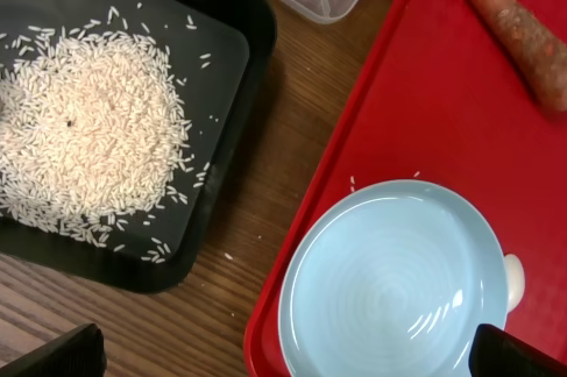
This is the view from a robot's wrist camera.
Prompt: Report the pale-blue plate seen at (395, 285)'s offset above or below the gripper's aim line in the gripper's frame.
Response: Down: 10.8cm.

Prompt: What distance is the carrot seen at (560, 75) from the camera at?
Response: 27.8cm.

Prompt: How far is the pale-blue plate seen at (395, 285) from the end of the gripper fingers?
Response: 21.4cm.

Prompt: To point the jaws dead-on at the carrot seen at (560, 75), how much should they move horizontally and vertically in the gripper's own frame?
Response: Right: 20.1cm and up: 4.0cm.

